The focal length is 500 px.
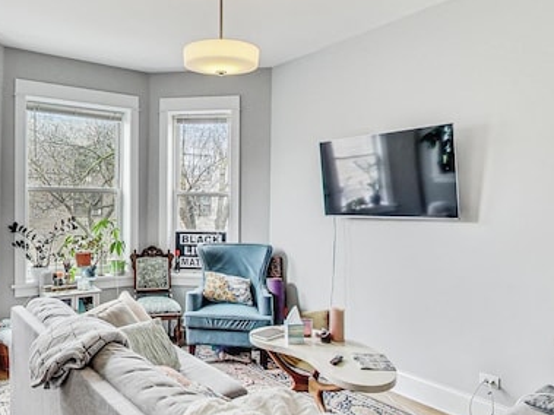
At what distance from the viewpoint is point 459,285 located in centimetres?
340

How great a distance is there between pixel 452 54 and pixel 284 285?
2.36 m

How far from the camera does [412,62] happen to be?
144 inches

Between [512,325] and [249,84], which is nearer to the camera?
[512,325]

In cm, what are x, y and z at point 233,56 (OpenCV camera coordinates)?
(-22, -75, 248)

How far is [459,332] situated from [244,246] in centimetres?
199

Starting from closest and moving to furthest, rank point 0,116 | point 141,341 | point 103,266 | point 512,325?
point 141,341
point 512,325
point 0,116
point 103,266

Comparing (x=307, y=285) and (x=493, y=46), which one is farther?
(x=307, y=285)

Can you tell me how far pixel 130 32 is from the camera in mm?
3771

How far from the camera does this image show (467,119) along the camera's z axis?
11.0 ft

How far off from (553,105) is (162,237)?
342 cm

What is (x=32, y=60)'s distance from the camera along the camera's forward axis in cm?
420

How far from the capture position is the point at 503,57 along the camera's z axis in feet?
10.4

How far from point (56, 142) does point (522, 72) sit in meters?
3.72

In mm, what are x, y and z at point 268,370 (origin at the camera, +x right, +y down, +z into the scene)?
(-85, 1317, 4090)

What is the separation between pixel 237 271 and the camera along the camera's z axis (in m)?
4.62

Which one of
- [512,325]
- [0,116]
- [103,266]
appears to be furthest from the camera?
[103,266]

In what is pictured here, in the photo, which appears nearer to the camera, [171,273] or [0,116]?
[0,116]

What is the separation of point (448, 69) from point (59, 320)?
9.32ft

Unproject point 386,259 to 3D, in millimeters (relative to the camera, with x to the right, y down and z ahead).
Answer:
(790, 383, 3840)

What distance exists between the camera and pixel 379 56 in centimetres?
389

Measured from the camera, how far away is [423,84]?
3.61m

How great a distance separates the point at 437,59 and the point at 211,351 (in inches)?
119
